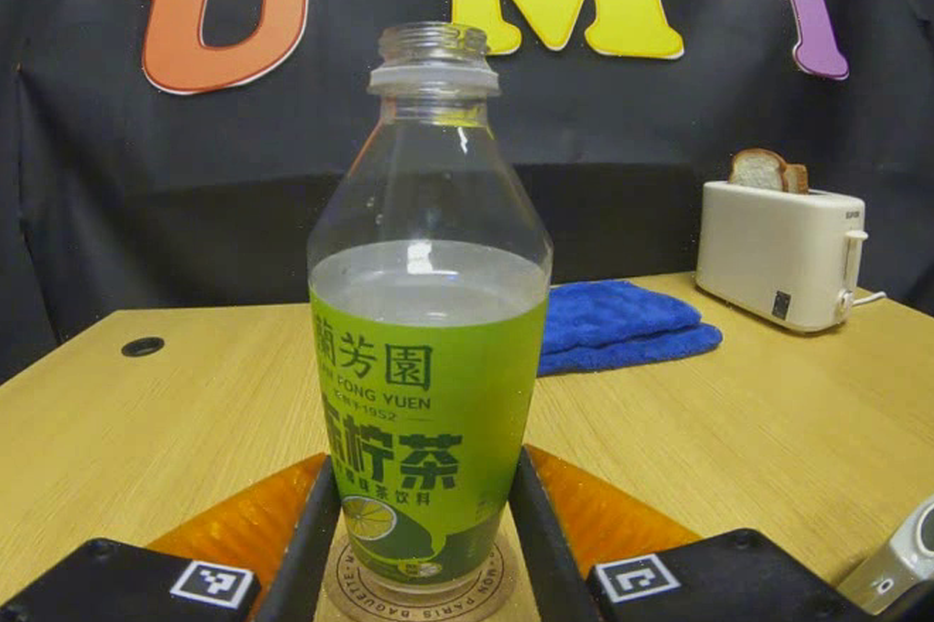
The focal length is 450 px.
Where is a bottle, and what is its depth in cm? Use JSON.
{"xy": [428, 248], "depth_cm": 9.0}
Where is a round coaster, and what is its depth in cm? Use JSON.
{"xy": [396, 612], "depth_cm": 12.4}
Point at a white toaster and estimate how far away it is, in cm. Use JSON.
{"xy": [780, 245], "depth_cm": 34.2}
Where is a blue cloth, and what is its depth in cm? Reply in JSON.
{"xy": [617, 325], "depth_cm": 35.5}
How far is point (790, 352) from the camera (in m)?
0.303
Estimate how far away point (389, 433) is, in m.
0.095
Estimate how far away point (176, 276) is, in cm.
55.4
